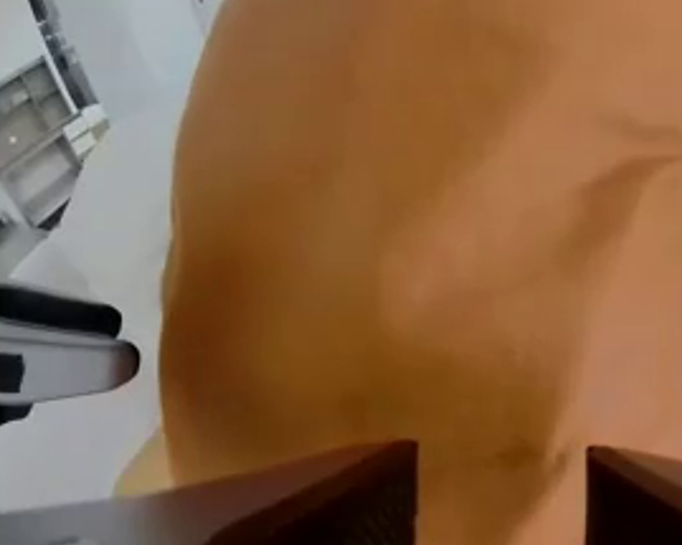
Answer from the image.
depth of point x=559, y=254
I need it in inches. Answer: About 4.7 inches
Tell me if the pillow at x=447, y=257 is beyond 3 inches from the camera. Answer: Yep
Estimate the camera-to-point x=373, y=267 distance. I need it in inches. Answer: About 5.8 inches
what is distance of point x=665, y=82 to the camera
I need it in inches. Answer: About 4.1 inches
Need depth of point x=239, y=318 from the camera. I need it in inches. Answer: About 7.5 inches
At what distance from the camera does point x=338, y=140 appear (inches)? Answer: About 6.6 inches
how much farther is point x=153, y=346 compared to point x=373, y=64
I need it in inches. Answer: About 9.5 inches
